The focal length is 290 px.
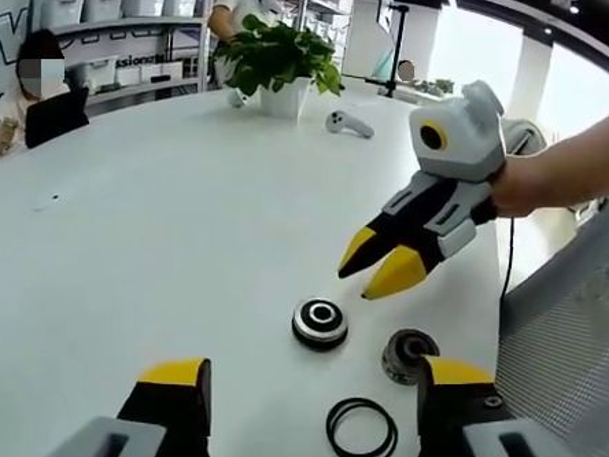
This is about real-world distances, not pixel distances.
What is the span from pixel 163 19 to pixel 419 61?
173.18 inches

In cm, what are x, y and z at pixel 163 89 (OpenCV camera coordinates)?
(-137.1, -131.8, 233.2)

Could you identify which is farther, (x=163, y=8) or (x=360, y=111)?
(x=163, y=8)

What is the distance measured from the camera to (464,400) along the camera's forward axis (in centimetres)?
7.0

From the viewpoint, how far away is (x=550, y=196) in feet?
0.694

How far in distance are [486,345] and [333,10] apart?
4.534m

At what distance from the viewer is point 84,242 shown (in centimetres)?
26.6

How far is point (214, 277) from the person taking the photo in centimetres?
25.5

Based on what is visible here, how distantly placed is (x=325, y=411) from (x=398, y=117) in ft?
3.787

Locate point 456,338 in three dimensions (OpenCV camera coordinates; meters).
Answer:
(0.132, 0.098, 0.218)

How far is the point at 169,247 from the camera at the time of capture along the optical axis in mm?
282

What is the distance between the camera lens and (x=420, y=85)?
3.674 m

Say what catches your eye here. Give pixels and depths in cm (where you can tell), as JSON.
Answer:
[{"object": "loose rubber ring", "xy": [361, 428]}, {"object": "bare metal wheel", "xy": [412, 356], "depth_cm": 18.3}, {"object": "black rubber ring", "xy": [335, 442]}]

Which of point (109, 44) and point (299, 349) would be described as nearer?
point (299, 349)

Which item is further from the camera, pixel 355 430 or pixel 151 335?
pixel 151 335

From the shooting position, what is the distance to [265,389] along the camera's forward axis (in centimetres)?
17.3

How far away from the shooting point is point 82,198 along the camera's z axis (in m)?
0.341

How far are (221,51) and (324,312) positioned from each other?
0.761 metres
